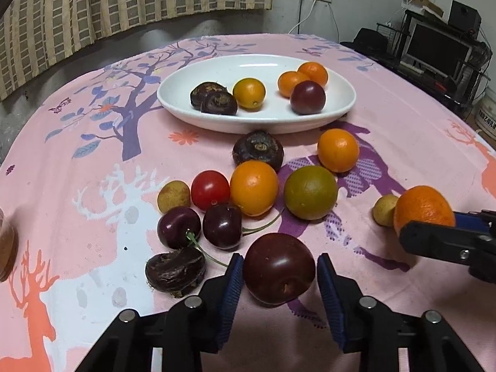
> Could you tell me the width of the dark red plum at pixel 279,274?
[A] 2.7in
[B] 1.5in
[B]
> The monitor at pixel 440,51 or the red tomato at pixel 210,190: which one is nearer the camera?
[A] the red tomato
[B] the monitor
[A]
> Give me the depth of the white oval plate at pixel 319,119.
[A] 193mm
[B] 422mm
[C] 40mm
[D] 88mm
[A]
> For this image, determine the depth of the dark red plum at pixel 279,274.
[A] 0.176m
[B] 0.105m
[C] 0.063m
[B]
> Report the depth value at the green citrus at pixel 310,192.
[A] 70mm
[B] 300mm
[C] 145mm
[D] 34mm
[C]
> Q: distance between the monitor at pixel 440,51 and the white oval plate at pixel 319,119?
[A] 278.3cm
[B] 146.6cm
[B]
